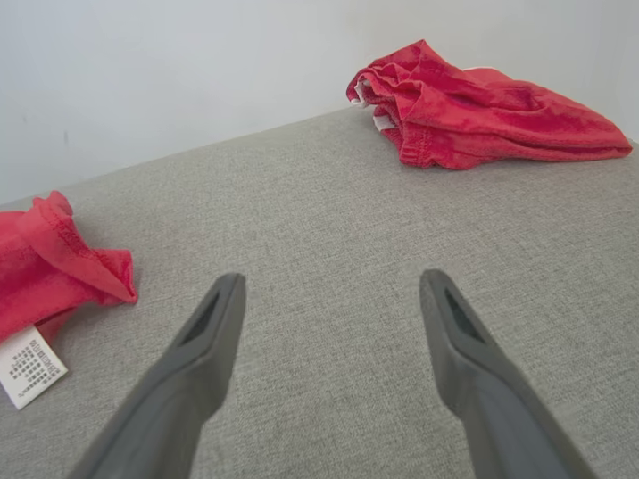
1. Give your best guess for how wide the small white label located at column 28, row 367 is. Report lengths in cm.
2.6 centimeters
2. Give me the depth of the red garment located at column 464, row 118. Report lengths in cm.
27.5 centimeters
